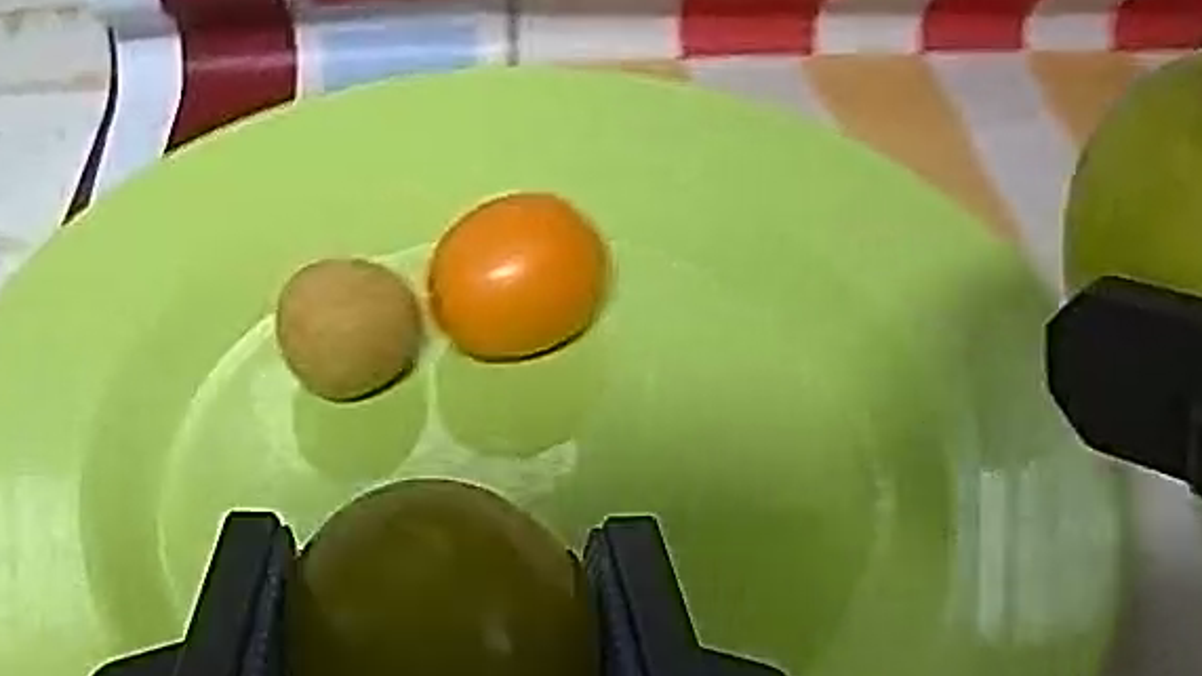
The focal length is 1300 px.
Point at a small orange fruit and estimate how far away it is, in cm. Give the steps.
Pixel: (516, 270)
Opposite edges: (435, 317), (598, 235)
Size in pixels = sqrt((598 - 435)^2 + (317 - 235)^2) = 182 px
True size ≈ 3.6 cm
Distance from the camera = focal length * true size / size in pixels = 1300 * 3.6 / 182 = 25.7 cm
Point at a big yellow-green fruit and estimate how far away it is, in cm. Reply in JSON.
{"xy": [447, 651], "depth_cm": 10.2}
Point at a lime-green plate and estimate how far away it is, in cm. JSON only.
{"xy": [809, 367], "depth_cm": 25.3}
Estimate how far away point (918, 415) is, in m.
0.236
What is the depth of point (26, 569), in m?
0.212
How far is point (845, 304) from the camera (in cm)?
26.0
